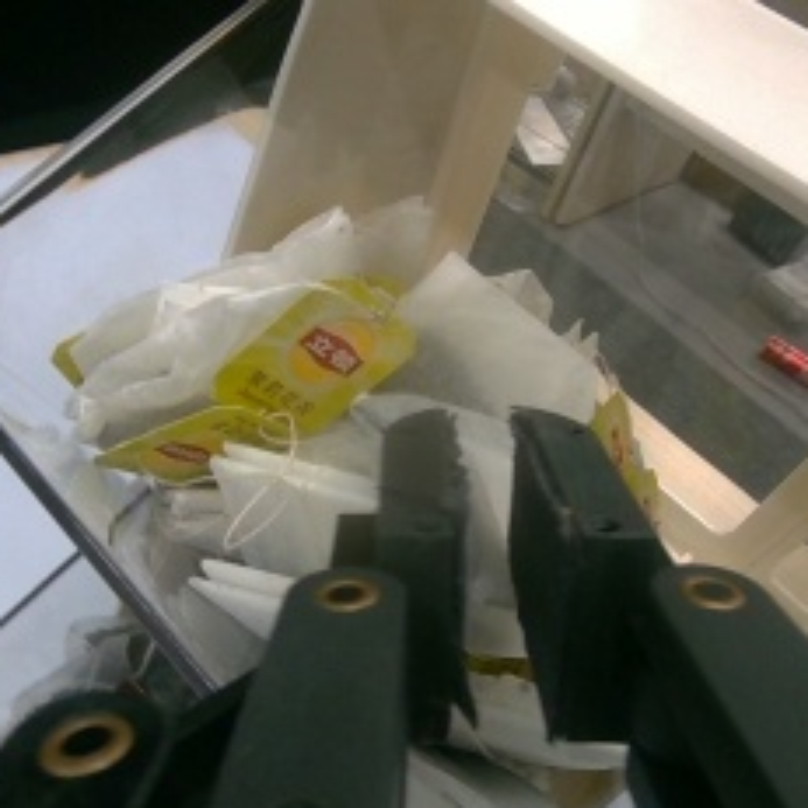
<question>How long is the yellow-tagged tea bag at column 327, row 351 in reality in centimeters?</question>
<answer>Probably 3.0 cm.</answer>
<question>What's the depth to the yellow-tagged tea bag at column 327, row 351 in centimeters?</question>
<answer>Somewhere near 13.2 cm.</answer>
